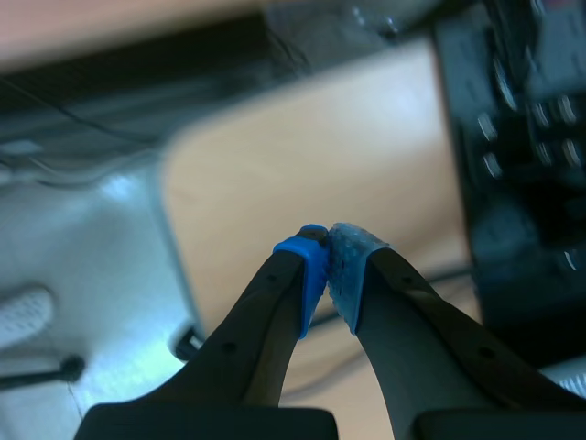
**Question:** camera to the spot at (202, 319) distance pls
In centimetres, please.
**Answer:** about 29.3 centimetres

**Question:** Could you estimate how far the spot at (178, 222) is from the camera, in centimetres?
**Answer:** about 27.9 centimetres

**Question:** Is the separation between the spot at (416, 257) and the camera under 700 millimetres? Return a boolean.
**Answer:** true

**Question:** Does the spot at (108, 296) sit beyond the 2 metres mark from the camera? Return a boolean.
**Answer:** false

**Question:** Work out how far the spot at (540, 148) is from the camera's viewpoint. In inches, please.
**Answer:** about 10.7 inches

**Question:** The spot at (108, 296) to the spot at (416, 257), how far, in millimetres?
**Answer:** about 929 millimetres

